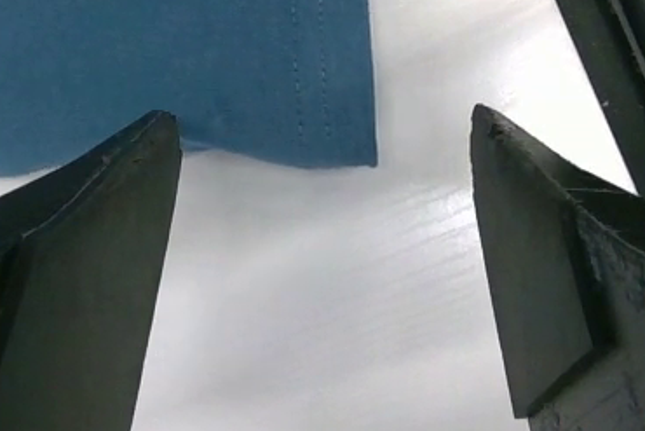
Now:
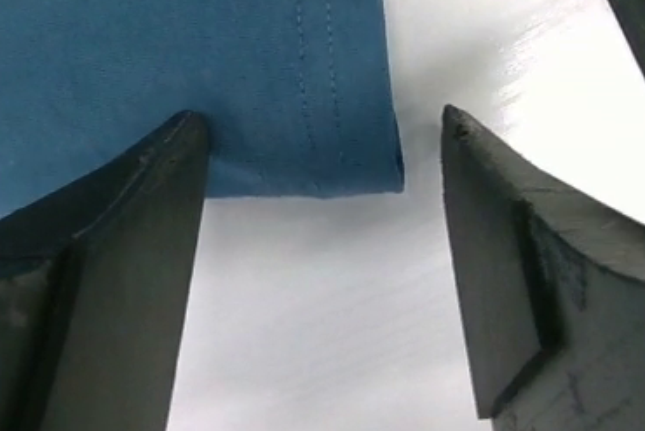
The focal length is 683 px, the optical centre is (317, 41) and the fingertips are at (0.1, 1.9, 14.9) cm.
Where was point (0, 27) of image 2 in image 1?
[28, 2]
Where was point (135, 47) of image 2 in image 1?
[145, 30]
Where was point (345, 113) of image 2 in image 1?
[332, 92]
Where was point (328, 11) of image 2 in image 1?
[320, 4]
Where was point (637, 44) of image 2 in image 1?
[587, 58]
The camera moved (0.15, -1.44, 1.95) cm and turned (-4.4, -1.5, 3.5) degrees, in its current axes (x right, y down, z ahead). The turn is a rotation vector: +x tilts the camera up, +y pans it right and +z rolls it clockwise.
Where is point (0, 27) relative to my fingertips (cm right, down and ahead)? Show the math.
Same point in image 1: (28, 2)
Lens distortion: small
With the camera's turn undone = (28, 2) rotated by (4.4, 1.5, -3.5) degrees = (44, -33)
Shift in y = -33 - 27 = -60 px
Pixels from centre = -33 - 41 = -74 px
Depth = (focal length · move down - pixels from centre · move ahead) / shift = (683 · (-1.44) - (-74) · 1.95) / (-60) = (-983.52 - (-144.3)) / (-60) = -839.22 / (-60) = 14.0 cm
Right of the camera = (x - centre x) · depth / focal length = (0 - 317) · 14.0 / 683 = -6.5 cm
Down from the camera = (y - centre y) · depth / focal length = (27 - 41) · 14.0 / 683 = -0.3 cm
From the fingertips = (right, down, depth) - fingertips = (-6.5, -0.3, 14.0) - (0.1, 1.9, 14.9) = (-6.6, -2.2, -0.9) cm
Is that point where the fingertips would close? no
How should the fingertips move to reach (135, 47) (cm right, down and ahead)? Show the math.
Same point in image 1: (145, 30)
Lens distortion: small
With the camera's turn undone = (145, 30) rotated by (4.4, 1.5, -3.5) degrees = (161, -12)
Shift in y = -12 - 47 = -59 px
Pixels from centre = -12 - 41 = -53 px
Depth = (focal length · move down - pixels from centre · move ahead) / shift = (683 · (-1.44) - (-53) · 1.95) / (-59) = (-983.52 - (-103.35)) / (-59) = -880.17 / (-59) = 14.9 cm
Right of the camera = (x - centre x) · depth / focal length = (135 - 317) · 14.9 / 683 = -4.0 cm
Down from the camera = (y - centre y) · depth / focal length = (47 - 41) · 14.9 / 683 = 0.1 cm
From the fingertips = (right, down, depth) - fingertips = (-4.0, 0.1, 14.9) - (0.1, 1.9, 14.9) = (-4.1, -1.8, 0.0) cm
Is that point where the fingertips would close? maybe
